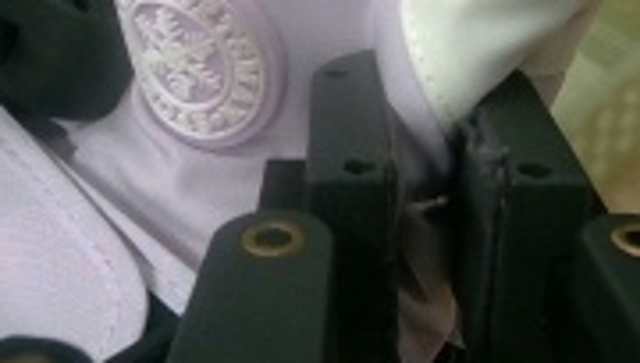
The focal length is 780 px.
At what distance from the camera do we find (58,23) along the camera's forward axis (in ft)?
0.315

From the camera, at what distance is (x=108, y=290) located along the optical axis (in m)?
0.095

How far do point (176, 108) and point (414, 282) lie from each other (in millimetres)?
37

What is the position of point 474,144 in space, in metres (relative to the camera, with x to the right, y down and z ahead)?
(0.018, -0.004, 0.088)

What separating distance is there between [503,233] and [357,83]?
2.4cm

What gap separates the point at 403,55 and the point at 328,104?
0.012m

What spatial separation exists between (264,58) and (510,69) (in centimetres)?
3.0

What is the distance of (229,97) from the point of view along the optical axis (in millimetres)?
96

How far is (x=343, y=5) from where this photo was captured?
91 mm

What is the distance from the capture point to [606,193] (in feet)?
1.001

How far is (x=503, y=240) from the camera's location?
7.7 centimetres

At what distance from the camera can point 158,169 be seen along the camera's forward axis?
0.106 meters

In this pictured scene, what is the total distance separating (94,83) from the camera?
0.340 feet

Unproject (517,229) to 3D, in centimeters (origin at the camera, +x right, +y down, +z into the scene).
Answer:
(1.9, 0.5, 7.6)

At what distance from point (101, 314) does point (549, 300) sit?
5.1 centimetres

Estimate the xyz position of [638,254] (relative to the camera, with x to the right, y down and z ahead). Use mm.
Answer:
(28, 6, 69)

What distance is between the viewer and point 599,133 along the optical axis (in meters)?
0.269

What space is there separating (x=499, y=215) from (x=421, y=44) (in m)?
0.023
